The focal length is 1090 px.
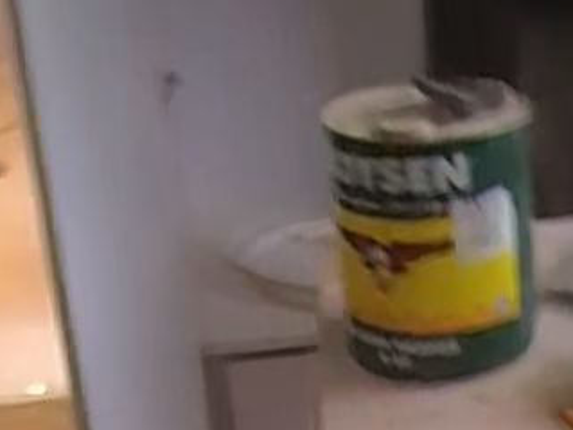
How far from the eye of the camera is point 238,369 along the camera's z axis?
180.6 centimetres

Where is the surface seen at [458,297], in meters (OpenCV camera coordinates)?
(0.131, 0.063, 0.825)

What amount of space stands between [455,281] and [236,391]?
3.463ft

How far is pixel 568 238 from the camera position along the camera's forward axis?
1.05m

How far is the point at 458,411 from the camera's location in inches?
32.27

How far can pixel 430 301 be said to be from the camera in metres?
0.83

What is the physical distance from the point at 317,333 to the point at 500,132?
101.0 cm

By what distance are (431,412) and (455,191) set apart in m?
0.17

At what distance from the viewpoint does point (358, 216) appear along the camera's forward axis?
32.52 inches

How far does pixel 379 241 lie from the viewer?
830 millimetres

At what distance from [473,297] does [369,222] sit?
9.8 centimetres

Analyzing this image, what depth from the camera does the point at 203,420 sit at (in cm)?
187.7

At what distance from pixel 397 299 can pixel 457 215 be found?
8.4cm

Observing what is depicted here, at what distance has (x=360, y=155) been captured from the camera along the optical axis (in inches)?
32.13

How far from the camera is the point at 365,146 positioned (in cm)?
80.4

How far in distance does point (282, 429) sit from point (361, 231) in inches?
42.99

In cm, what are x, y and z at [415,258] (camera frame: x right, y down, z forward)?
(9.7, 3.3, 82.1)

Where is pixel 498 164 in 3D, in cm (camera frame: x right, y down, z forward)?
(17.0, -4.0, 86.8)
